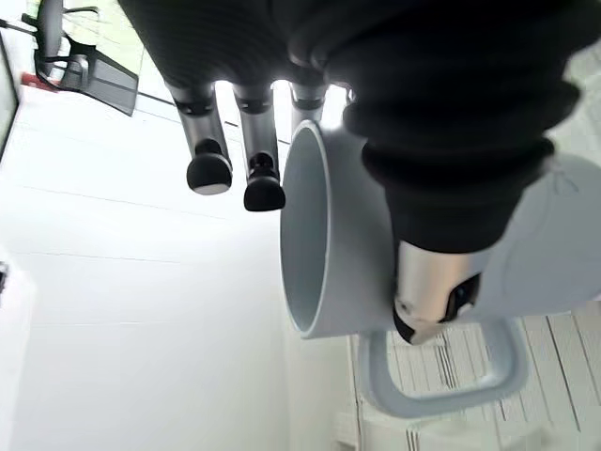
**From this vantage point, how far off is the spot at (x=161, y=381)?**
I'd estimate 38.8 in.

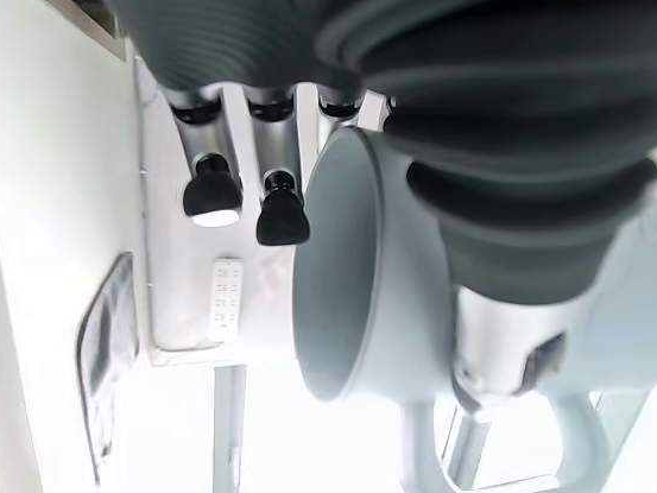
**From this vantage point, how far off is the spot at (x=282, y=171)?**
I'd estimate 5.2 in.

